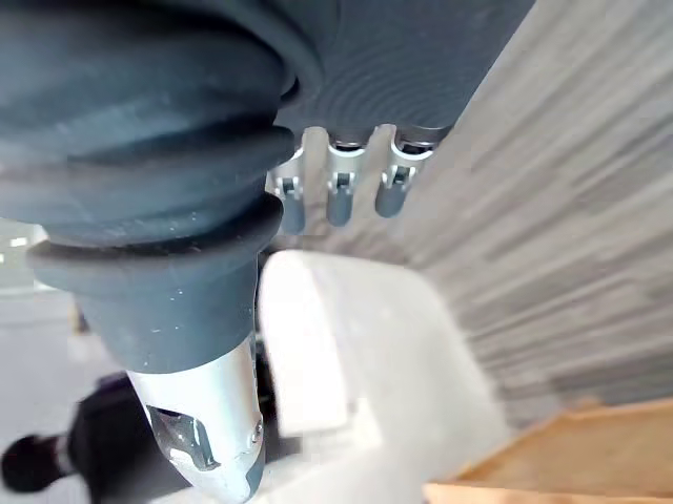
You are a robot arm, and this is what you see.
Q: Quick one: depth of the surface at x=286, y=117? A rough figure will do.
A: ~9 centimetres
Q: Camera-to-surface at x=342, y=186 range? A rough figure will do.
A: ~17 centimetres
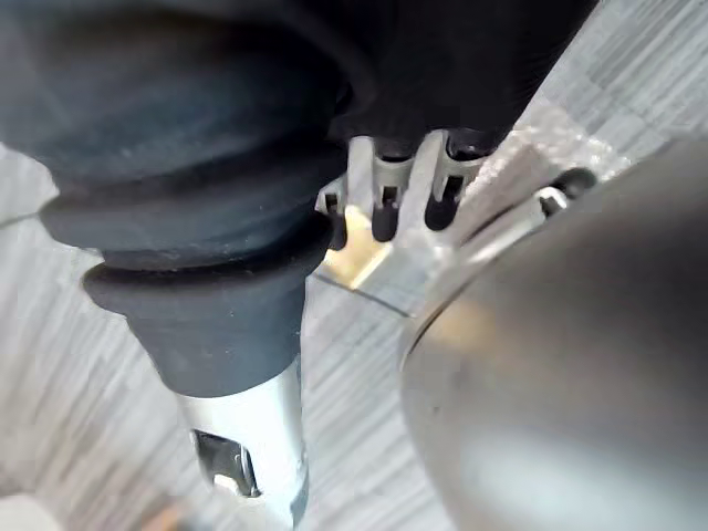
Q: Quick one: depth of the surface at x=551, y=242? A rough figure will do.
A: ~10 centimetres
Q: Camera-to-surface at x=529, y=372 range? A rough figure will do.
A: ~8 centimetres
